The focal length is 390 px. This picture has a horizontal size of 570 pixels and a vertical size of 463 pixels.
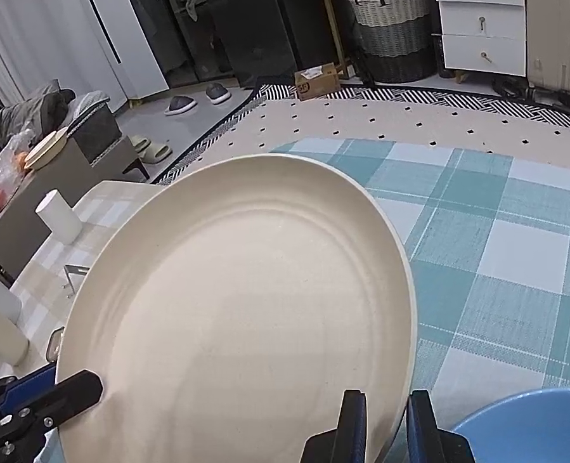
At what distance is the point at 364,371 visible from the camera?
141 millimetres

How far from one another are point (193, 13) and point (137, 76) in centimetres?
108.5

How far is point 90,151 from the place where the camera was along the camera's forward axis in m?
1.727

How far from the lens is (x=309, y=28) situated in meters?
1.985

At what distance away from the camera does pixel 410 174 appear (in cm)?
46.4

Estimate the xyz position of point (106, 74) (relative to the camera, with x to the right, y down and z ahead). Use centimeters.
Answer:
(-176.0, -152.6, 321.3)

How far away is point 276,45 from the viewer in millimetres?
2090

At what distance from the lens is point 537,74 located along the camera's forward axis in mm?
1354

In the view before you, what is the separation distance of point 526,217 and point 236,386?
0.350 metres

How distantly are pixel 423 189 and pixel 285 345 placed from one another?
33.1cm

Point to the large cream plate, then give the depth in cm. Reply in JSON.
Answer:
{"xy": [237, 331], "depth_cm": 17.9}

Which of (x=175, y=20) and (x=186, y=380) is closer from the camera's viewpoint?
(x=186, y=380)

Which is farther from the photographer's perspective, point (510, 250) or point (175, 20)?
point (175, 20)

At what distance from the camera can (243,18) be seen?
206.7 cm

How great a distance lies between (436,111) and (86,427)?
1.693 m

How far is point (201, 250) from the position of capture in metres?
0.207

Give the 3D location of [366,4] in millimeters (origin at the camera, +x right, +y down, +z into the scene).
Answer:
(313, -1133, 1659)

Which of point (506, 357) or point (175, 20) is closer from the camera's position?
point (506, 357)
